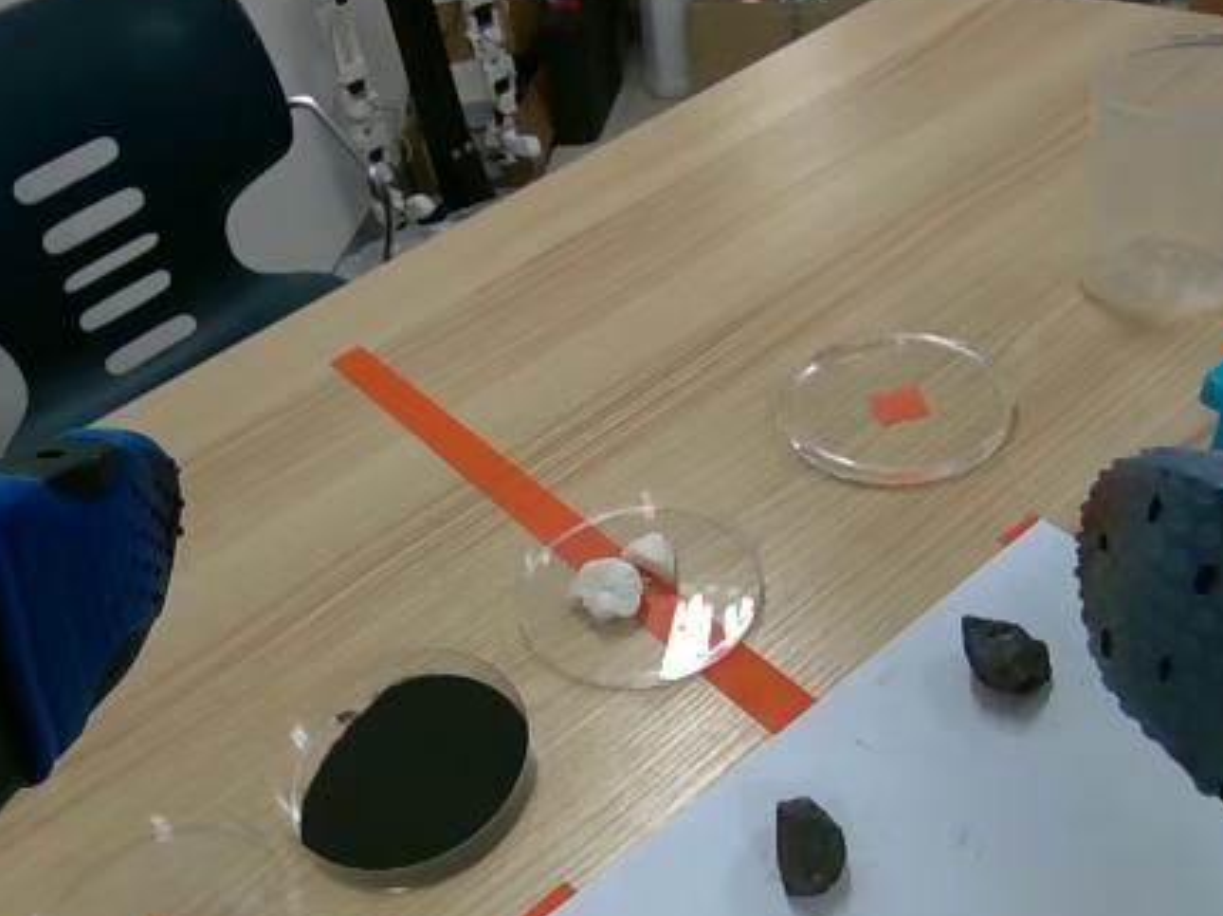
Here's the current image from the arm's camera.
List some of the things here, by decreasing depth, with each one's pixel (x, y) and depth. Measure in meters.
clear petri dish: [891, 408], 0.459 m
white stone: [649, 553], 0.413 m
white stone: [610, 590], 0.401 m
clear petri dish: [681, 632], 0.395 m
petri dish with black powder: [428, 763], 0.372 m
dark rock: [1002, 655], 0.340 m
dark rock: [812, 851], 0.309 m

